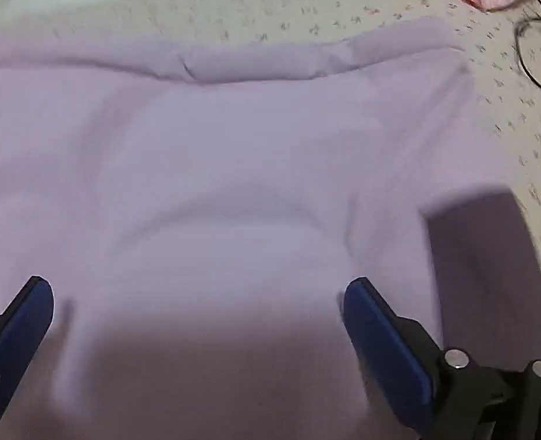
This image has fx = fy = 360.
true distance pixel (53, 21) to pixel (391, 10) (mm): 521
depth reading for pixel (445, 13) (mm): 384
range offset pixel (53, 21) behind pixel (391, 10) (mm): 61
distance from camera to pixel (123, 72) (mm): 202
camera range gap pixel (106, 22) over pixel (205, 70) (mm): 213
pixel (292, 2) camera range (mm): 399
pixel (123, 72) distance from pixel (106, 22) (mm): 317
